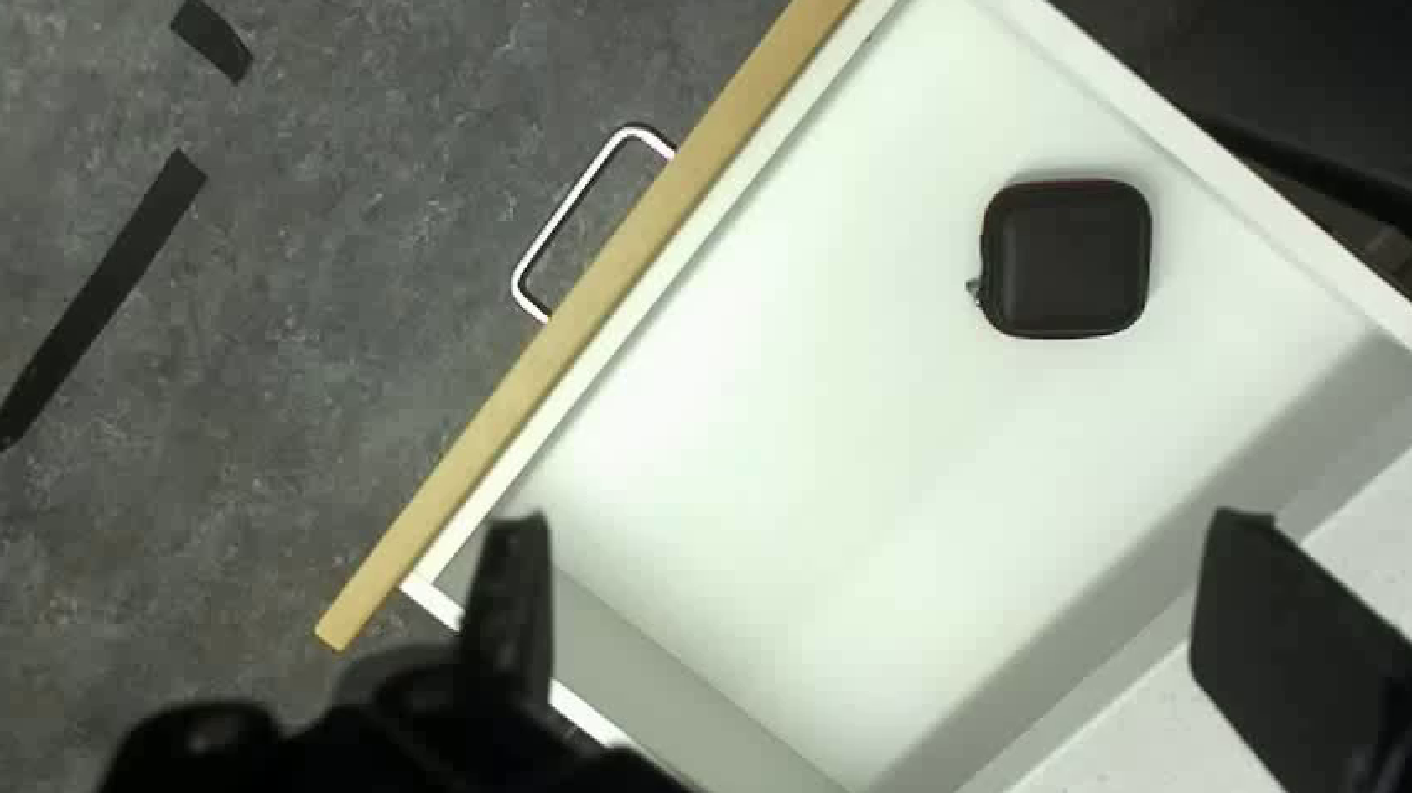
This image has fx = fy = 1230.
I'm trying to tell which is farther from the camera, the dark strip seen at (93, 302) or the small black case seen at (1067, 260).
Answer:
The dark strip lies farther out.
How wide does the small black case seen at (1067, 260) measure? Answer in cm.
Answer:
It's about 7.4 centimetres across.
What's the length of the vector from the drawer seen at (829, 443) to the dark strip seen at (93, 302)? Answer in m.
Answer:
Straight line: 1.156 metres.
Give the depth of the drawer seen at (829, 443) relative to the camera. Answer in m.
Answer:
Estimated at 0.633 metres.
